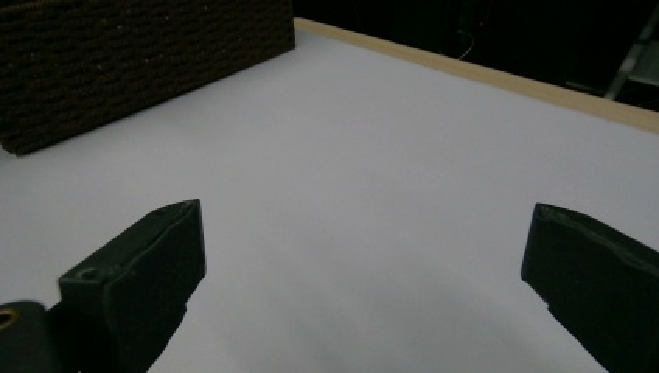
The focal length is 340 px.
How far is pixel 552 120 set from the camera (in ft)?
1.069

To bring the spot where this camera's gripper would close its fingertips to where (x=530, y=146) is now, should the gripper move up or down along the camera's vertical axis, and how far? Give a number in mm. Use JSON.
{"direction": "up", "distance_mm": 45}

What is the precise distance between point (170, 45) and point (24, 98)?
0.491 feet

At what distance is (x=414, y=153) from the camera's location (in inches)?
12.03

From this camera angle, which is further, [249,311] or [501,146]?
[501,146]

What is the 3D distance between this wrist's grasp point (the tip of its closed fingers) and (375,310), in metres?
0.113

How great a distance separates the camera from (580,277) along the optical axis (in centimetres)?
7.4

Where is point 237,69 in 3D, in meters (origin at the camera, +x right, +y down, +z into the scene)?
(-0.125, -0.162, 0.462)

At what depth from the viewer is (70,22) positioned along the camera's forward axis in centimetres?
31.5

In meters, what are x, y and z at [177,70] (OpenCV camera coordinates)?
(-0.181, -0.141, 0.405)

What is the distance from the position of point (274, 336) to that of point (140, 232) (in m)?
0.144

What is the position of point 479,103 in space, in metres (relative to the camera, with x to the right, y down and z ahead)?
(0.162, -0.090, 0.359)

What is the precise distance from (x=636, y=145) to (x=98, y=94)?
52.1 cm

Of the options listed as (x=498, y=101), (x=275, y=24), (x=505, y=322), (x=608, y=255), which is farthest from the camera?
(x=275, y=24)

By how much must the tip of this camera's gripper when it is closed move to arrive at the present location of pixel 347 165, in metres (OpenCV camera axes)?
(0.008, -0.028, 0.188)

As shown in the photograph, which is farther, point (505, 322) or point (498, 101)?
point (498, 101)

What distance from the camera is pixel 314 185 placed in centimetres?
28.5

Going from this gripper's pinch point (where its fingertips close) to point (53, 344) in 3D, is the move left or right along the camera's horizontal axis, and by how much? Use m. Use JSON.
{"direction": "left", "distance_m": 0.049}

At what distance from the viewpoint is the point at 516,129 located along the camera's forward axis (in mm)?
319

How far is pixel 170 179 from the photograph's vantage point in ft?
0.997

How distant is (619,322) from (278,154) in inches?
11.01

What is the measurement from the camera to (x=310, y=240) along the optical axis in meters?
0.243

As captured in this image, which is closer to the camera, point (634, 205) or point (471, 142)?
point (634, 205)

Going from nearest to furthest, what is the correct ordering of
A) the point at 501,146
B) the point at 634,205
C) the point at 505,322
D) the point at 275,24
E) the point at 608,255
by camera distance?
1. the point at 608,255
2. the point at 505,322
3. the point at 634,205
4. the point at 501,146
5. the point at 275,24

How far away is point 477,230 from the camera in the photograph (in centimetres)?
23.9

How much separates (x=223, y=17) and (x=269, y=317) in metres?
0.375

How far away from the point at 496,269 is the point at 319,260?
11.5 centimetres
